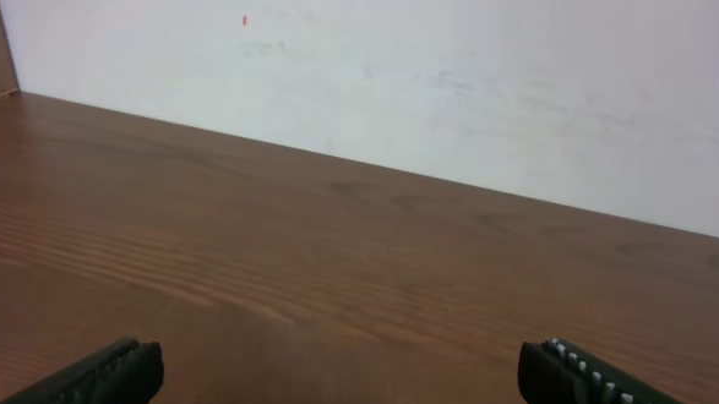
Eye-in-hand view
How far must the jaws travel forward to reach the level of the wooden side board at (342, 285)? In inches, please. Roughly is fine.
Approx. 10 inches
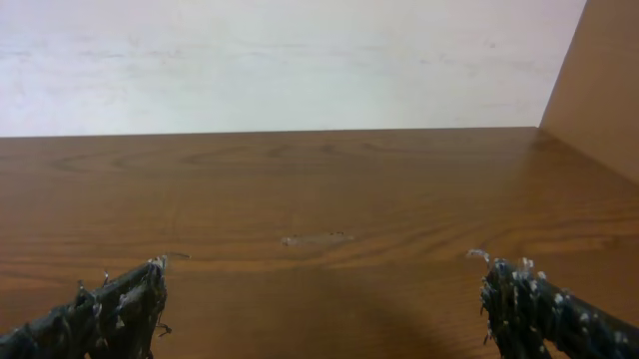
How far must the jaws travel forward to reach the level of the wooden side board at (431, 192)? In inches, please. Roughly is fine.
Approx. 13 inches
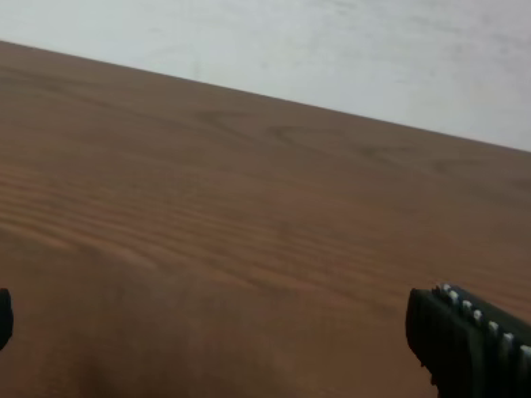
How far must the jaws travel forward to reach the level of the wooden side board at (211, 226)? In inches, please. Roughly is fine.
Approx. 10 inches
